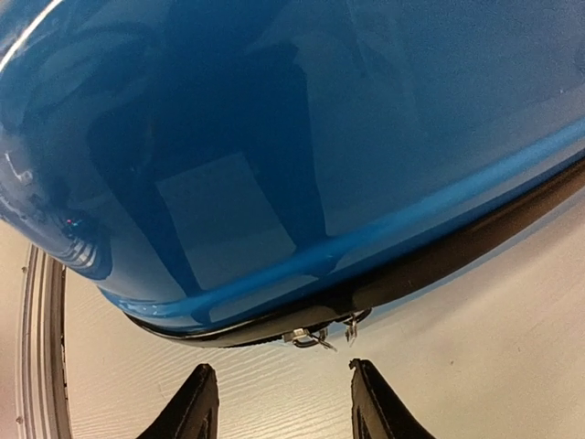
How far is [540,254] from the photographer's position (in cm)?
17.4

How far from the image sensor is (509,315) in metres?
0.166

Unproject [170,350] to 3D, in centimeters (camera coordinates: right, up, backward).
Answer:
(-10.0, -11.3, -24.3)

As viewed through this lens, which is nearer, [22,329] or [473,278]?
[473,278]

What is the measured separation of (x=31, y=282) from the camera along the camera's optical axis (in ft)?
1.202

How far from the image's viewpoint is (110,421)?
22.4cm

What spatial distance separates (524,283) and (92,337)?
0.400 meters

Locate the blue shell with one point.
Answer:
(275, 137)

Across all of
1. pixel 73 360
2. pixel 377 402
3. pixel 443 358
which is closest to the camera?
pixel 377 402

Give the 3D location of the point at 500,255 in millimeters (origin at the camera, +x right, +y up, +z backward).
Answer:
(152, -25, -187)

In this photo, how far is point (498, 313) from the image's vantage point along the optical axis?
0.169 meters

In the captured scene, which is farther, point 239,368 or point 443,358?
point 239,368

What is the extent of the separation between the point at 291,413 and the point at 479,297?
150 mm

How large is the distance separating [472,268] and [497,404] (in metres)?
0.095

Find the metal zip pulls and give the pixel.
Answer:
(320, 334)

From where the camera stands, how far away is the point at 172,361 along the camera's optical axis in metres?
0.237

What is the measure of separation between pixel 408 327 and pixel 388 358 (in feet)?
0.079

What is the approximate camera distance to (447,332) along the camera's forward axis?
178 millimetres

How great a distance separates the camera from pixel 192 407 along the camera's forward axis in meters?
0.068
